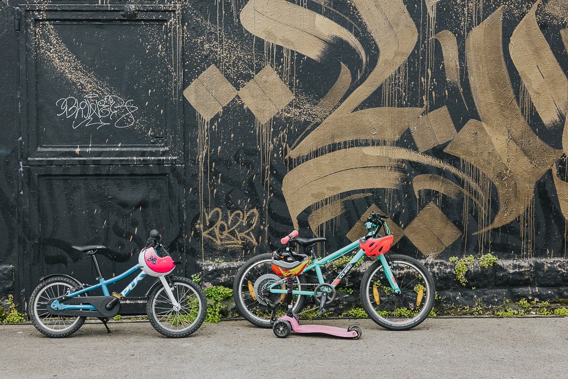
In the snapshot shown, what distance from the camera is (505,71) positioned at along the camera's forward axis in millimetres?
6508

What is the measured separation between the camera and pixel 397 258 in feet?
20.2

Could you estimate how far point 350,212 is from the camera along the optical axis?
6547 millimetres

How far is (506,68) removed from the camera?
256 inches

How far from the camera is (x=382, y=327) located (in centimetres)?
617

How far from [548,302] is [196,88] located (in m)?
4.49

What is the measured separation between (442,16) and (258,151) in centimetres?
245

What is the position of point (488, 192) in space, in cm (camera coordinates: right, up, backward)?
(222, -4, -658)

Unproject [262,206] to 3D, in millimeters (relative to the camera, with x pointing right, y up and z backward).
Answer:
(-235, -183, -6520)

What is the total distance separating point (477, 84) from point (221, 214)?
3097mm

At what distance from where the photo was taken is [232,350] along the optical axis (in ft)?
17.7

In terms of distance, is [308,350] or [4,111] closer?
[308,350]

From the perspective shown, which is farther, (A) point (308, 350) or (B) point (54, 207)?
(B) point (54, 207)

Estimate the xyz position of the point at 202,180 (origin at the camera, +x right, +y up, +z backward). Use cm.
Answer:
(-87, 10, -649)

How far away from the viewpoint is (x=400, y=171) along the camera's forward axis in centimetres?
654

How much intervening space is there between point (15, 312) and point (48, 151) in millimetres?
1739

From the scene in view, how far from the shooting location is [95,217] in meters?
6.45

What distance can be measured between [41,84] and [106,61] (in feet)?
2.37

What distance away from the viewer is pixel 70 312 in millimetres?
5844

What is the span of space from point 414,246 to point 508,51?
2322 millimetres
